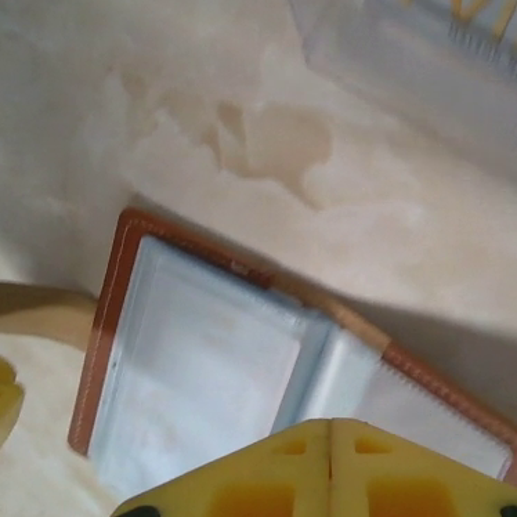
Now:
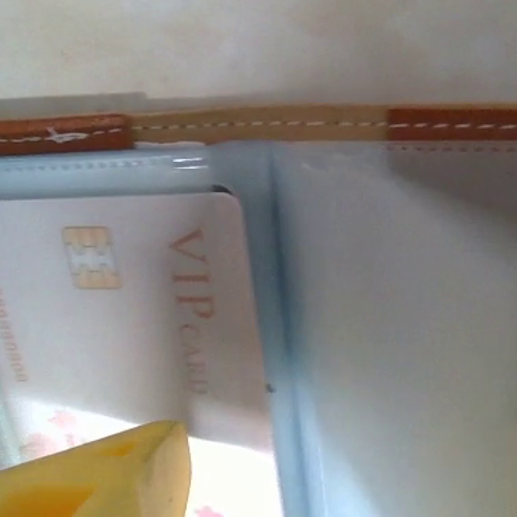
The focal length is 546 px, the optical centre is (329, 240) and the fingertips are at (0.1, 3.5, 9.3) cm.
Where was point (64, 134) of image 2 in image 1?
[237, 265]
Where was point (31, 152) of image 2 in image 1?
[217, 265]
